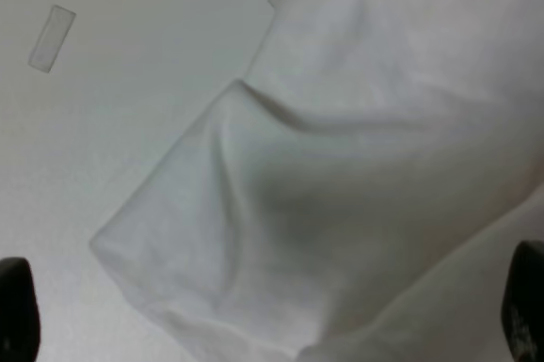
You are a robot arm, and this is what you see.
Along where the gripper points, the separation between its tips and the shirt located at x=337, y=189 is 10.0 cm.
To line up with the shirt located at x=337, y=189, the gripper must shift right.
